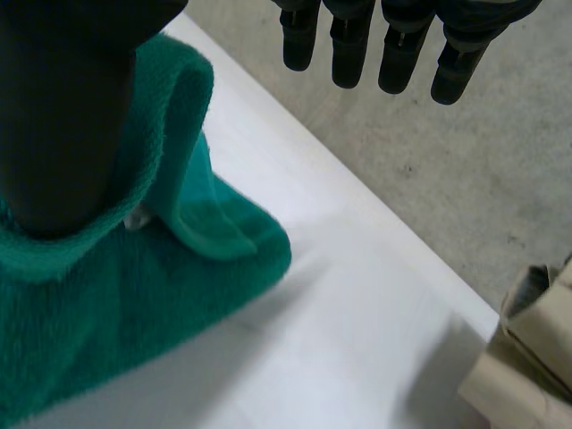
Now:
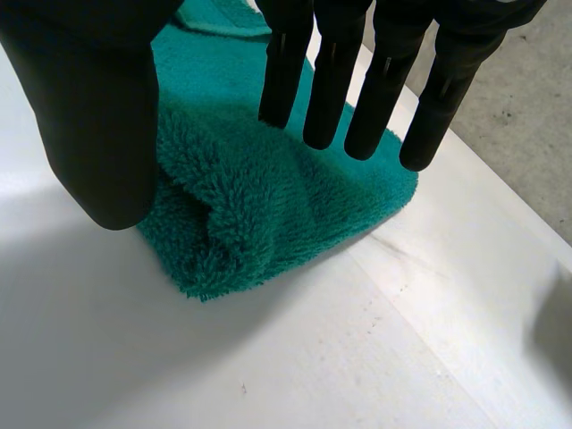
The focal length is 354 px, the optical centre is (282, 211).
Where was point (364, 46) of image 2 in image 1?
[279, 103]
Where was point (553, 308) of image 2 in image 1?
[437, 364]
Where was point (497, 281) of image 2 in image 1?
[376, 345]
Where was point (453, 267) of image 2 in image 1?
[323, 338]
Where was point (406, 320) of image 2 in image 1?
[244, 414]
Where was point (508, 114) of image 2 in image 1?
[410, 168]
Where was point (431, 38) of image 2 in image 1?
[338, 99]
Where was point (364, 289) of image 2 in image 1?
[196, 385]
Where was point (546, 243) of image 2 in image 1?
[446, 291]
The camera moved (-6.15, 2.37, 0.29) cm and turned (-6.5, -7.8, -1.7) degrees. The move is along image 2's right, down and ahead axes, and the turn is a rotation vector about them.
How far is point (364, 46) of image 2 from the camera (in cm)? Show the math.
In image 1: (279, 103)
Lens distortion: small
Corrected for the turn = (279, 103) rotated by (6.5, 7.8, 1.7) degrees = (332, 57)
Parallax in x = 332 − 364 = -32 px
Pixels from centre = 332 − 282 = 50 px
Depth = (focal length × move right − pixels from centre × move ahead) / parallax = (354 × (-6.15) − 50 × 0.29) / (-32) = (-2177.1 − 14.5) / (-32) = -2191.6 / (-32) = 68.5 cm
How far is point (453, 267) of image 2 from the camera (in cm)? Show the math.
In image 1: (323, 338)
Lens distortion: small
Corrected for the turn = (323, 338) rotated by (6.5, 7.8, 1.7) degrees = (368, 299)
Parallax in x = 368 − 453 = -85 px
Pixels from centre = 368 − 282 = 86 px
Depth = (focal length × move right − pixels from centre × move ahead) / parallax = (354 × (-6.15) − 86 × 0.29) / (-85) = (-2177.1 − 24.94) / (-85) = -2202.04 / (-85) = 25.9 cm
